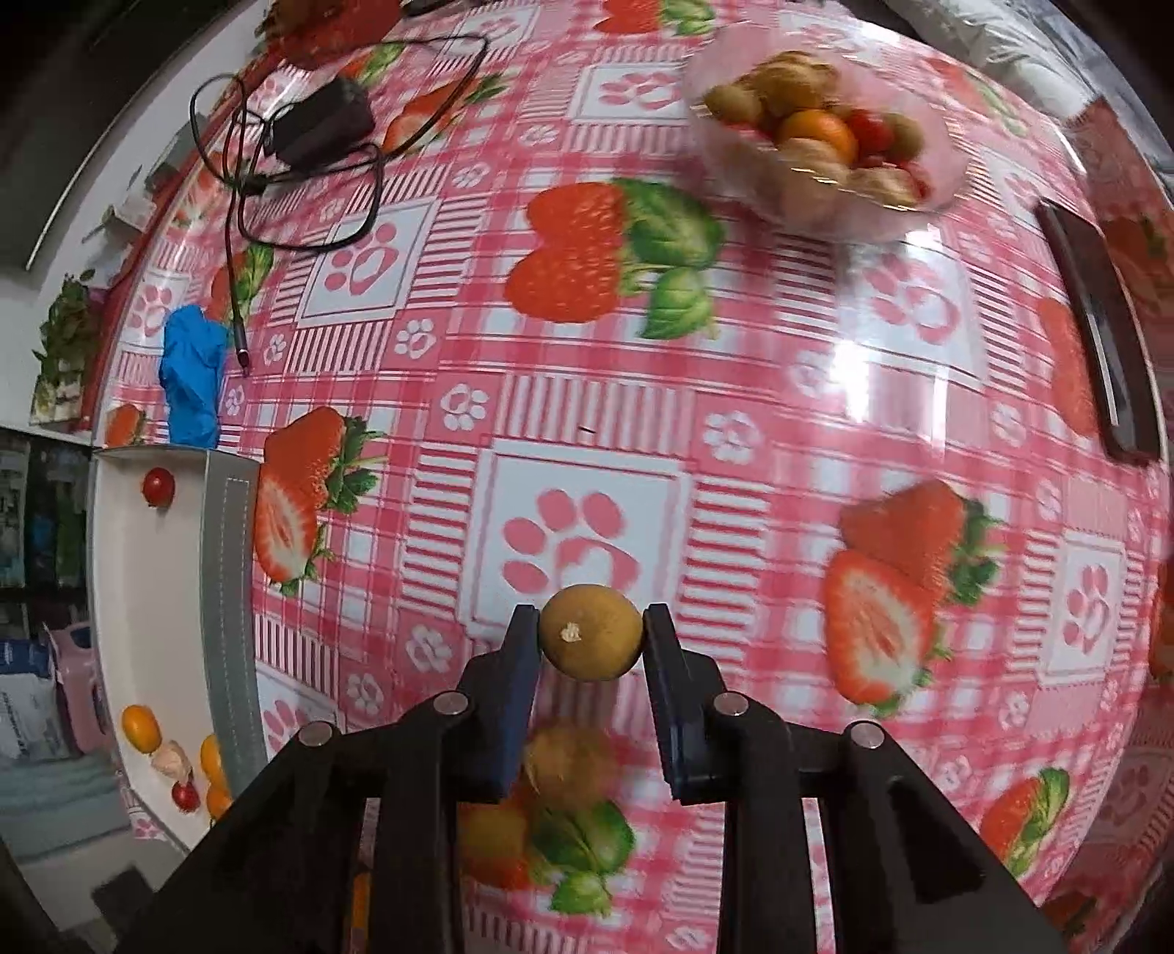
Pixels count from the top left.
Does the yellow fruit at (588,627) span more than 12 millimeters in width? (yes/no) Yes.
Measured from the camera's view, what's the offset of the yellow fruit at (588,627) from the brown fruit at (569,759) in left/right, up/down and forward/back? Right by 8 millimeters / up by 68 millimeters / back by 46 millimeters.
